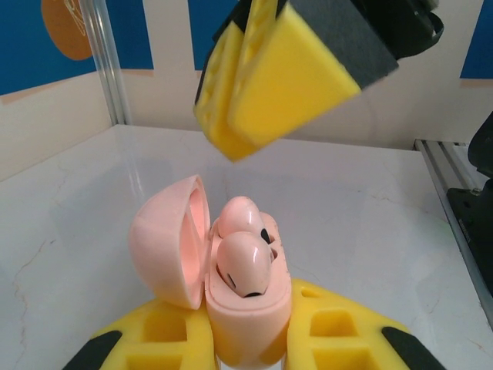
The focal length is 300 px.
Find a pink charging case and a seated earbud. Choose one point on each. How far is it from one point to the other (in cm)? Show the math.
Pink charging case: at (173, 240), depth ≈ 6.2 cm
Seated earbud: at (243, 253), depth ≈ 6.7 cm
Offset in the image plane ≈ 1.5 cm
Depth offset = 6.7 - 6.2 = 0.5 cm
Distance = √(offset in the image plane² + depth offset²) = √(1.5² + 0.5²) = 1.6 cm
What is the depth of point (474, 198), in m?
0.420
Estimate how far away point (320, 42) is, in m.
0.091
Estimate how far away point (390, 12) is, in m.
0.119
